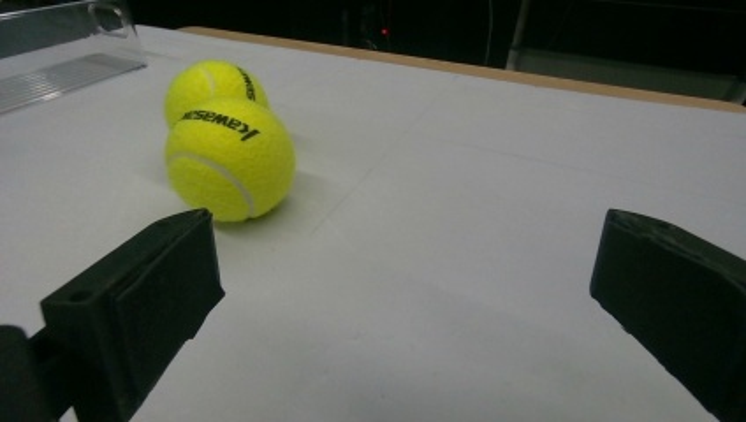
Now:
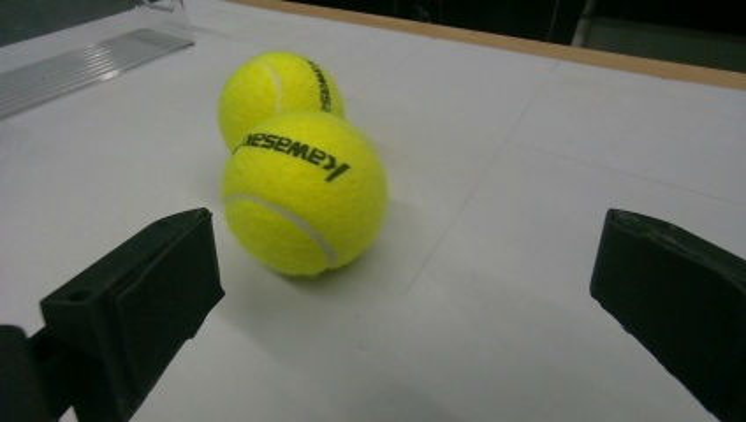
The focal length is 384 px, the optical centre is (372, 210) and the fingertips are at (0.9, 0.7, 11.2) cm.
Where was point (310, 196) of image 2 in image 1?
[229, 151]
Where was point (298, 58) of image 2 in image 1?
[228, 65]
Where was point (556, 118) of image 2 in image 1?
[449, 115]
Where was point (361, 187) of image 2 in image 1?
[268, 147]
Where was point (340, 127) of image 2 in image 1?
[254, 106]
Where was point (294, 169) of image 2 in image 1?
[217, 132]
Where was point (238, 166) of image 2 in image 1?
[176, 133]
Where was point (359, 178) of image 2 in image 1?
[267, 140]
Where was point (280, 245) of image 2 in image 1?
[208, 189]
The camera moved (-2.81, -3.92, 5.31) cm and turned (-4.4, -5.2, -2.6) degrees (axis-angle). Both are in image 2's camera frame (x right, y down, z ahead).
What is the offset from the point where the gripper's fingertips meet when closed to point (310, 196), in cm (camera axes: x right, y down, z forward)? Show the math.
In image 1: (229, 151)
Lens distortion: small
Without the rotation = (229, 151) rotated by (4.4, 5.2, 2.6) degrees = (269, 117)
Shift in y = 117 - 196 = -79 px
Pixels from centre = 117 - 210 = -93 px
Depth = (focal length × move down - pixels from centre × move ahead) / shift = (384 × (-3.92) - (-93) × 5.31) / (-79) = (-1505.28 - (-493.83)) / (-79) = -1011.45 / (-79) = 12.8 cm
Right of the camera = (x - centre x) × depth / focal length = (310 - 372) × 12.8 / 384 = -2.1 cm
Down from the camera = (y - centre y) × depth / focal length = (196 - 210) × 12.8 / 384 = -0.5 cm
Offset = (right, down, depth) - fingertips = (-2.1, -0.5, 12.8) - (0.9, 0.7, 11.2) = (-3.0, -1.2, 1.6) cm
Would closing now pinch that exact spot? no
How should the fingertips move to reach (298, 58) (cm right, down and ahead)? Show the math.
In image 1: (228, 65)
Lens distortion: small
Without the rotation = (228, 65) rotated by (4.4, 5.2, 2.6) degrees = (270, 29)
Shift in y = 29 - 58 = -29 px
Pixels from centre = 29 - 210 = -181 px
Depth = (focal length × move down - pixels from centre × move ahead) / shift = (384 × (-3.92) - (-181) × 5.31) / (-29) = (-1505.28 - (-961.11)) / (-29) = -544.17 / (-29) = 18.8 cm
Right of the camera = (x - centre x) × depth / focal length = (298 - 372) × 18.8 / 384 = -3.6 cm
Down from the camera = (y - centre y) × depth / focal length = (58 - 210) × 18.8 / 384 = -7.4 cm
Offset = (right, down, depth) - fingertips = (-3.6, -7.4, 18.8) - (0.9, 0.7, 11.2) = (-4.5, -8.1, 7.6) cm
Would closing now pinch that exact spot? no
